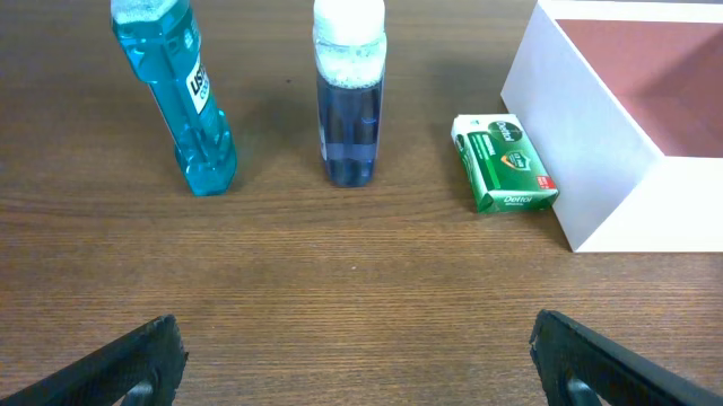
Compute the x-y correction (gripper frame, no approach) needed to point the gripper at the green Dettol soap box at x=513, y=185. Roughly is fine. 11 centimetres to the right, then 3 centimetres down
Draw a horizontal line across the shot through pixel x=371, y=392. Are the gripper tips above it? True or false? true
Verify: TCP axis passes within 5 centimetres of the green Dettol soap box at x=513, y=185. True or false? false
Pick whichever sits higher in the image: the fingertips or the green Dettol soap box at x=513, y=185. the green Dettol soap box at x=513, y=185
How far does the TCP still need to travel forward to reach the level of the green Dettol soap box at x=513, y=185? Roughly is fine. 17 centimetres
